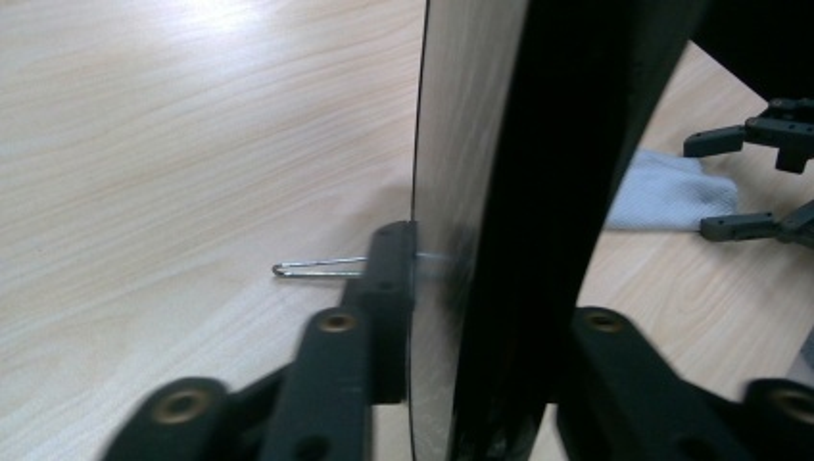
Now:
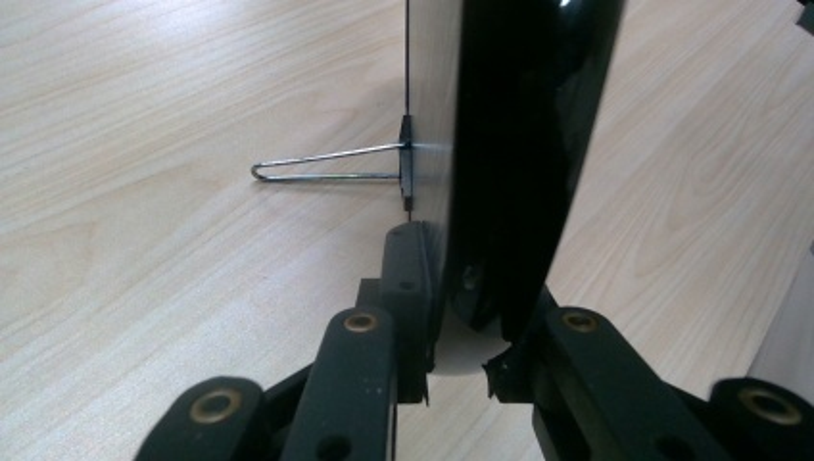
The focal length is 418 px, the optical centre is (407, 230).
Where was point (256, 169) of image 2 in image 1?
[277, 269]
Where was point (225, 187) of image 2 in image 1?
[248, 286]
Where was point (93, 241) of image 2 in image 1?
[128, 332]
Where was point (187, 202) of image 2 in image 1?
[213, 299]
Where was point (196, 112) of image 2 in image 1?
[229, 212]
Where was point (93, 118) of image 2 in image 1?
[139, 214]
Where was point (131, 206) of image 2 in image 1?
[164, 300]
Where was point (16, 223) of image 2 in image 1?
[64, 312]
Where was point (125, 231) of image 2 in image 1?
[157, 324]
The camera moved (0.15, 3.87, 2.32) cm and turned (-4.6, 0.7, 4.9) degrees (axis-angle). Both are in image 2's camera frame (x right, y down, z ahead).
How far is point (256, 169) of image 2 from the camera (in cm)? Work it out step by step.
Same point in image 1: (277, 269)
Lens distortion: small
Corrected for the turn = (277, 269) rotated by (4.6, -0.7, -4.9) degrees = (274, 247)
Disparity in y = 247 - 169 = 78 px
Pixels from centre = 247 - 230 = 17 px
Depth = (focal length * move down - pixels from centre * move ahead) / disparity = (418 * 3.87 - 17 * 2.32) / 78 = (1617.66 - 39.44) / 78 = 1578.22 / 78 = 20.2 cm
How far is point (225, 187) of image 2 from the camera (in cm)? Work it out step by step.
Same point in image 1: (248, 286)
Lens distortion: small
Corrected for the turn = (248, 286) rotated by (4.6, -0.7, -4.9) degrees = (247, 266)
Disparity in y = 266 - 187 = 79 px
Pixels from centre = 266 - 230 = 36 px
Depth = (focal length * move down - pixels from centre * move ahead) / disparity = (418 * 3.87 - 36 * 2.32) / 79 = (1617.66 - 83.52) / 79 = 1534.14 / 79 = 19.4 cm
